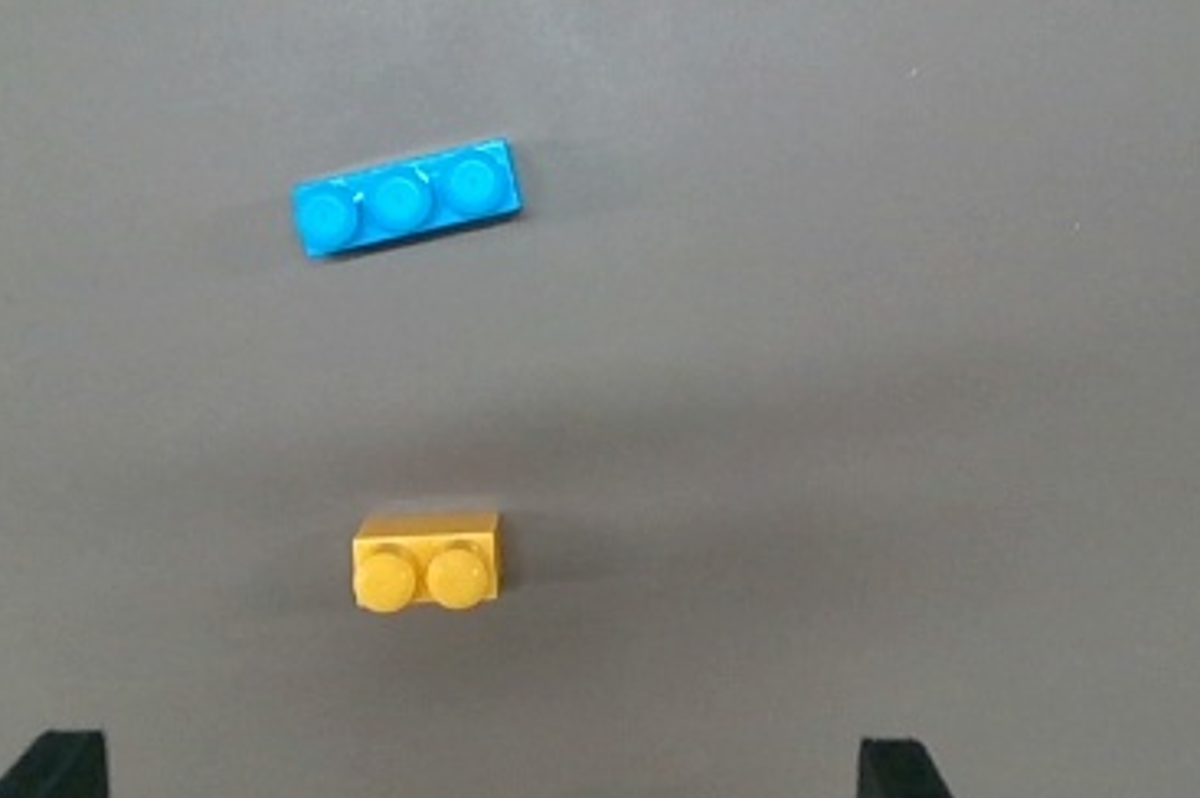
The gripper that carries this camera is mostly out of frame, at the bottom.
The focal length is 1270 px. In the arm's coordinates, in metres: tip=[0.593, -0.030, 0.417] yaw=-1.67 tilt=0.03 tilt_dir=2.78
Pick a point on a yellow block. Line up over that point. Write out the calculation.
Yellow block: at (423, 557)
Going straight down, the gripper lands at: (554, 315)
Error right in the image ≈ -0.058 m
Error up in the image ≈ -0.100 m
Image right, in the arm's axes = (cos(yaw), sin(yaw)) = (cos(-1.67), sin(-1.67)) = (-0.099, -0.995)
Image up, in the arm's axes = (-sin(yaw), cos(yaw)) = (0.995, -0.099)
Move = error right × image right + error up × image up = -0.058 × (-0.099, -0.995) + (-0.100) × (0.995, -0.099) = (-0.094, 0.068) m
Goal = tip + move = (0.593, -0.030) + (-0.094, 0.068) = (0.499, 0.038) m
Distance to move = √((-0.094)² + 0.068²) = 0.116 m
Lined up already (within 0.02 m)? 0.116 ≥ 0.02, so no
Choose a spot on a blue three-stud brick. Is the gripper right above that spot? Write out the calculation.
Blue three-stud brick: at (462, 188)
Going straight down, the gripper lands at: (554, 315)
Error right in the image ≈ -0.037 m
Error up in the image ≈ 0.062 m
Image right, in the arm's axes = (cos(yaw), sin(yaw)) = (cos(-1.67), sin(-1.67)) = (-0.099, -0.995)
Image up, in the arm's axes = (-sin(yaw), cos(yaw)) = (0.995, -0.099)
Move = error right × image right + error up × image up = -0.037 × (-0.099, -0.995) + 0.062 × (0.995, -0.099) = (0.065, 0.031) m
Goal = tip + move = (0.593, -0.030) + (0.065, 0.031) = (0.658, 0.001) m
Distance to move = √(0.065² + 0.031²) = 0.072 m
Lined up (within 0.02 m)? 0.072 ≥ 0.02, so no
